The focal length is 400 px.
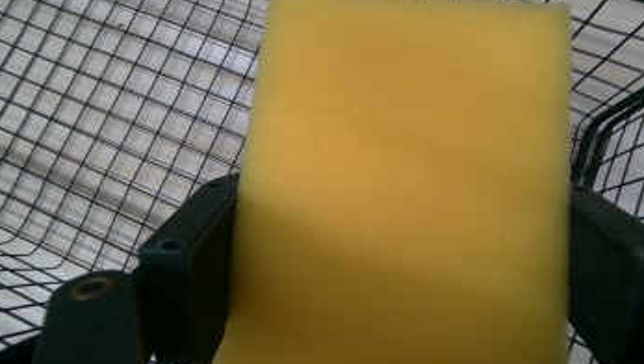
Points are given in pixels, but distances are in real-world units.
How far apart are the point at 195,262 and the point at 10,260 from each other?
166 mm

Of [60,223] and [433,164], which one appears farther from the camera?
[60,223]

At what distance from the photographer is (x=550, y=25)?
79 mm

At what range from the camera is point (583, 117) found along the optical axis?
0.155 metres

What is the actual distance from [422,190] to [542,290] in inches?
1.20

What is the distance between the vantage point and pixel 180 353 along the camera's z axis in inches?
2.74

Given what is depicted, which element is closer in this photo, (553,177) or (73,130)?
(553,177)

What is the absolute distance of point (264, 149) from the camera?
0.278 feet

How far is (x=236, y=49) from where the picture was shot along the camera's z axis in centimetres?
18.7

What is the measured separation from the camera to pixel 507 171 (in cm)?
7.9

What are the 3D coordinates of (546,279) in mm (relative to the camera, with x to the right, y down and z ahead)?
(44, 19, 77)

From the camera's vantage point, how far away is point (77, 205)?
0.608ft

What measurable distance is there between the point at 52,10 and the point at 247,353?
0.679 ft

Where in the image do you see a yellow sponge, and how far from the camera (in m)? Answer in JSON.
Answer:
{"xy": [403, 195], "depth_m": 0.081}

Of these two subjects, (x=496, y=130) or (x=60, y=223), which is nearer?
(x=496, y=130)

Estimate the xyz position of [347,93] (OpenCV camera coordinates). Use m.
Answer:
(0.006, -0.018, 0.083)

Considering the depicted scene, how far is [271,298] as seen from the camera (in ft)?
0.271

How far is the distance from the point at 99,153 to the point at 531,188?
18.0 centimetres
